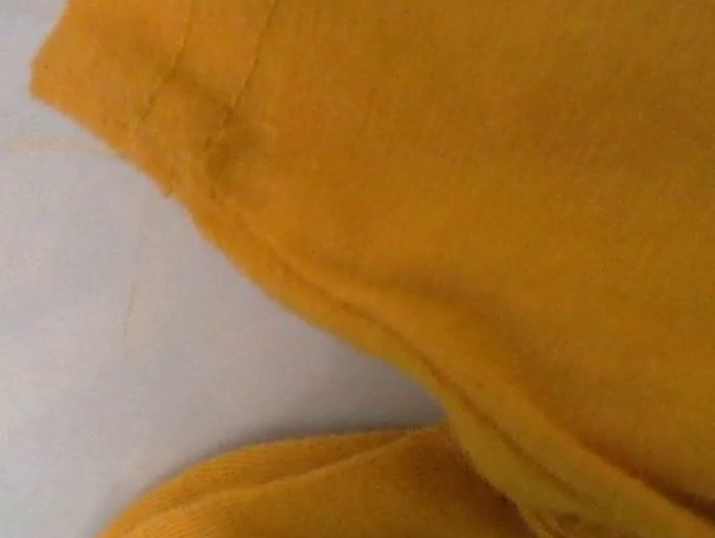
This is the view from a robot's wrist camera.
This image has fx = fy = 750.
**Question:** Kindly provide the distance between the spot at pixel [278, 452] and the spot at pixel [455, 527]. Measure in meters. Digits only.
**Answer:** 0.022

**Question:** How much is the distance from the spot at pixel [670, 196] to the spot at pixel [278, 113], in meters? Digits only.
**Answer:** 0.036

**Question:** Find the depth of the spot at pixel [276, 133]. Measure in meters. Digits only.
**Answer:** 0.074

**Question:** Depth to the spot at pixel [20, 37], please. Measure in meters. Digits only.
**Answer:** 0.081

**Question:** camera to the spot at pixel [670, 196] distance pls
Measure in meters. Digits only.
**Answer:** 0.065

**Question:** What depth would a depth sensor at the camera report for the spot at pixel [278, 452], in meters? Digits only.
**Answer:** 0.085

**Question:** From the camera's point of view, is the spot at pixel [455, 527] more than 0.1 m away? Yes or no?
**Answer:** No

